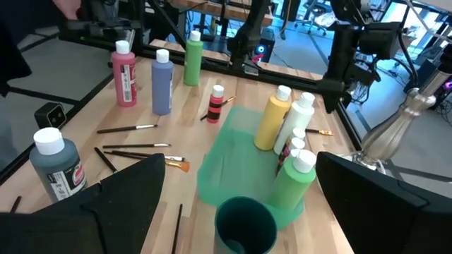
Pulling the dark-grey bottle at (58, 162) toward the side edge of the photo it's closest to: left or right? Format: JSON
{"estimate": "left"}

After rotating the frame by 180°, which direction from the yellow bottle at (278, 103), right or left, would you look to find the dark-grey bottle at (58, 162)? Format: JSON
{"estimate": "right"}

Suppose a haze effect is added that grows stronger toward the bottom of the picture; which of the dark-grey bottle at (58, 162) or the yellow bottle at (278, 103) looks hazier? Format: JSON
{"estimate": "the dark-grey bottle"}

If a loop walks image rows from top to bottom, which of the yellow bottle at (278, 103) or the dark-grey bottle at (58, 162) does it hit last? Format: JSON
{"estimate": "the dark-grey bottle"}

